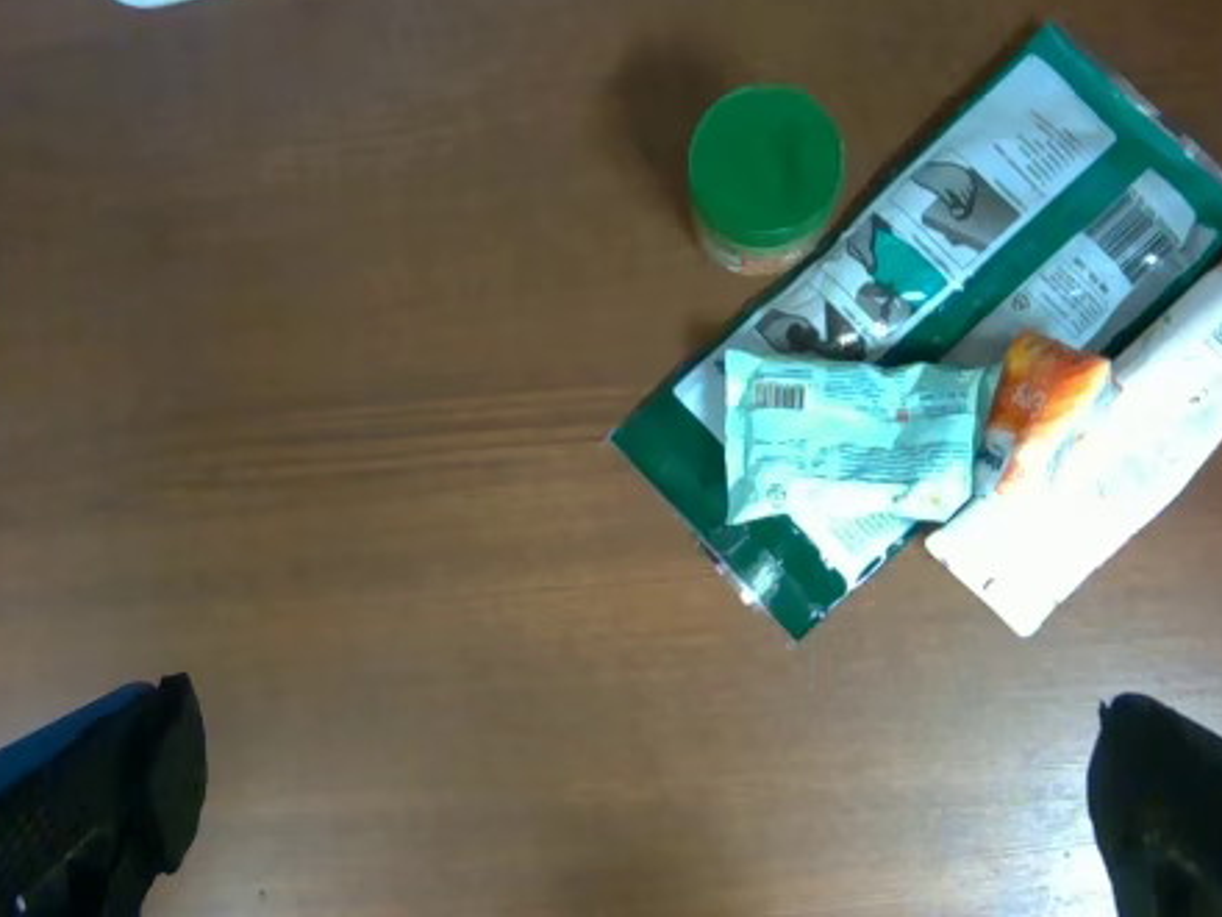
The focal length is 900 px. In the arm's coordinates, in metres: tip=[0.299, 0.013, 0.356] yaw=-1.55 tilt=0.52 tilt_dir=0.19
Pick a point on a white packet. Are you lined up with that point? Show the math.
White packet: at (848, 434)
Going straight down, the gripper lands at: (696, 546)
Gap right in the picture ≈ 0.071 m
Gap up in the picture ≈ 0.054 m
Picture right, in the arm's axes = (cos(yaw), sin(yaw)) = (cos(-1.55), sin(-1.55)) = (0.021, -1.000)
Picture up, in the arm's axes = (-sin(yaw), cos(yaw)) = (1.000, 0.021)
Move = gap right * picture right + gap up * picture up = 0.071 * (0.021, -1.000) + 0.054 * (1.000, 0.021) = (0.055, -0.070) m
Target = tip + move = (0.299, 0.013) + (0.055, -0.070) = (0.354, -0.057) m
Distance to move = sqrt(0.055^2 + (-0.070)^2) = 0.089 m
Lined up (within 0.02 m)? 0.089 >= 0.02, so no
